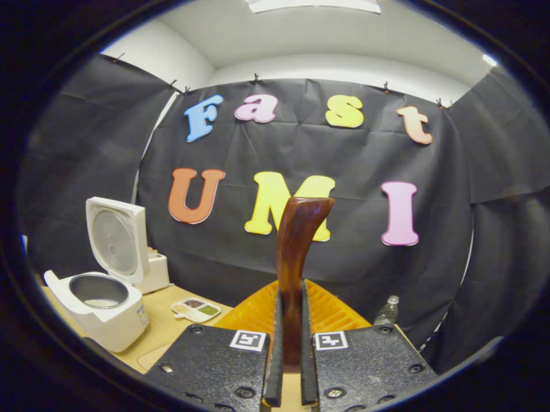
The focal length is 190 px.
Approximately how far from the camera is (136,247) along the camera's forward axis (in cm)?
31.3

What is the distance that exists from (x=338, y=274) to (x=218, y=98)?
1.183 meters

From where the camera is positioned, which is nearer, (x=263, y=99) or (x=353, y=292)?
(x=353, y=292)

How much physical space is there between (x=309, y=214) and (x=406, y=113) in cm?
104.9

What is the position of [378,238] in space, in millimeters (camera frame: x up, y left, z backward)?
(-144, -395, -618)

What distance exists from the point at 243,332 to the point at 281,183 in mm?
719

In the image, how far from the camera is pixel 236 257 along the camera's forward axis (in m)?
0.726

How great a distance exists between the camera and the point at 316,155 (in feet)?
2.463

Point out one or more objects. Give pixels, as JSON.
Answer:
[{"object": "open rice cooker", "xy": [101, 312]}]

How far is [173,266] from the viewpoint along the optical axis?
0.757 metres

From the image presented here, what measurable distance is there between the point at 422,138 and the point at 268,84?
2.934 feet

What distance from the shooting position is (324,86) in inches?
30.57

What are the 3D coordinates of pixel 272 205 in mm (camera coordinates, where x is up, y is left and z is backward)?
(4, 11, -750)

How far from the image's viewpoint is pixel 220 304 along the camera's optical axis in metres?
0.621

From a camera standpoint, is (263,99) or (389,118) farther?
(263,99)

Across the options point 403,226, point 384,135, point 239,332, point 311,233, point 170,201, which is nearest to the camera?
point 239,332

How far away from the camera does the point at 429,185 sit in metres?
0.592

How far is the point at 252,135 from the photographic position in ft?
2.665
